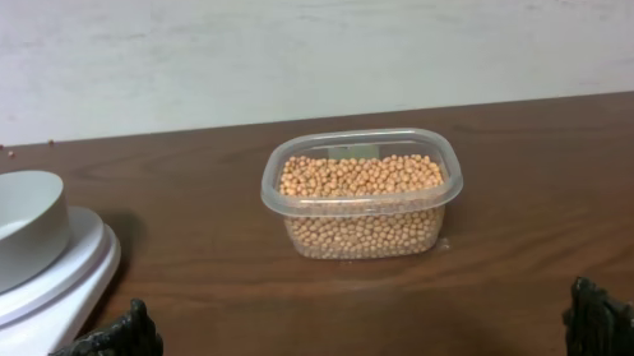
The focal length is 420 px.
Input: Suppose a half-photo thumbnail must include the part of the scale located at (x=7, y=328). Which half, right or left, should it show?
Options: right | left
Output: left
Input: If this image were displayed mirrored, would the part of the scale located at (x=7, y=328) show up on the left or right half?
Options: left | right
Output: right
